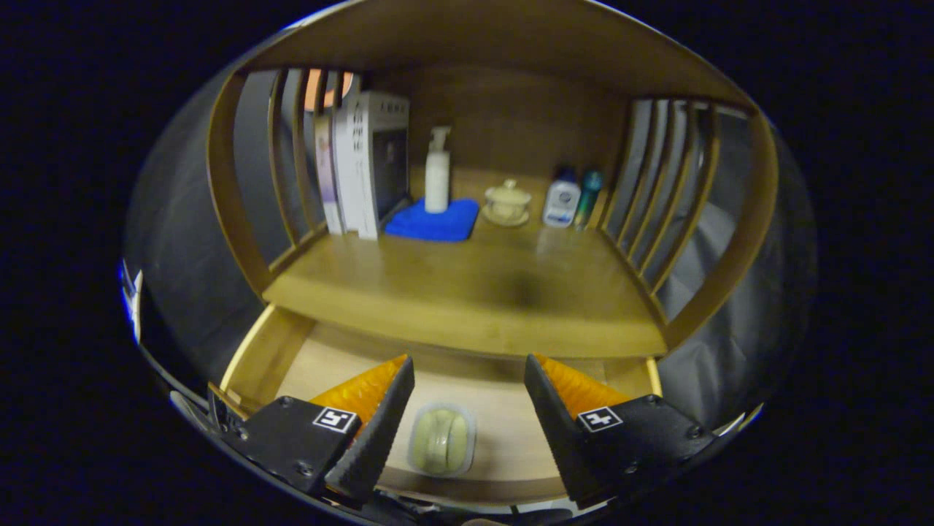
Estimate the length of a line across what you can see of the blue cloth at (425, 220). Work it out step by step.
Physical size ~ 14.3 cm
Edges: (390, 220), (475, 220)
Size in the image = 475 - 390 = 85 px
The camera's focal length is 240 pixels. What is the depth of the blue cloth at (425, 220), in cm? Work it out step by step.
Distance from the camera = focal length * physical size / size in the image = 240 * 14.3 / 85 = 40.4 cm
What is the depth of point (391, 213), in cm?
39.1
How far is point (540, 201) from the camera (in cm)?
45.1
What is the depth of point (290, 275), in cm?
25.9
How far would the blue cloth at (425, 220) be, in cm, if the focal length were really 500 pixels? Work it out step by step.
Distance from the camera = focal length * physical size / size in the image = 500 * 14.3 / 85 = 84.1 cm
